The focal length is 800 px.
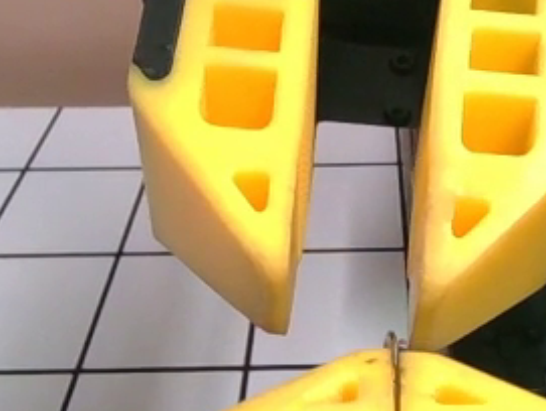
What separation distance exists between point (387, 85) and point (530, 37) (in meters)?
0.057

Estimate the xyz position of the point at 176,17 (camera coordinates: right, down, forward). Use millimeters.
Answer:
(-14, -28, 120)

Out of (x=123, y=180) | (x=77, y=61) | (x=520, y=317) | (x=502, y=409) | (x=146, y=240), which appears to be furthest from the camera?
(x=77, y=61)

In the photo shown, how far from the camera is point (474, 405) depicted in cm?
7.8

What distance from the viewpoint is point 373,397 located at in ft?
0.265

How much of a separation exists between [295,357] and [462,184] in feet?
1.299

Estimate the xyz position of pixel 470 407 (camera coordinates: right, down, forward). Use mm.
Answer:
(19, 19, 78)

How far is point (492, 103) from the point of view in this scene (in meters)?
0.114

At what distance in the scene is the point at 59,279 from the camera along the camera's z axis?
565 millimetres

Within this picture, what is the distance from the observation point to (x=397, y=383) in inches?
3.26

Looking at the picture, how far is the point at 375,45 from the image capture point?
0.544 ft

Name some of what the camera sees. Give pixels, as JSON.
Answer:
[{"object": "keyring", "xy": [393, 361]}]

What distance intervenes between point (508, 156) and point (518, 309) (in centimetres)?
34.8

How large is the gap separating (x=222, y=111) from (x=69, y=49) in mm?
686

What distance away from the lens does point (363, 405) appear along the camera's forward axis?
8.0 centimetres

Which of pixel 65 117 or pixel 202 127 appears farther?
pixel 65 117

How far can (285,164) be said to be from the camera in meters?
0.110

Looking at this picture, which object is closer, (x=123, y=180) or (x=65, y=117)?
(x=123, y=180)
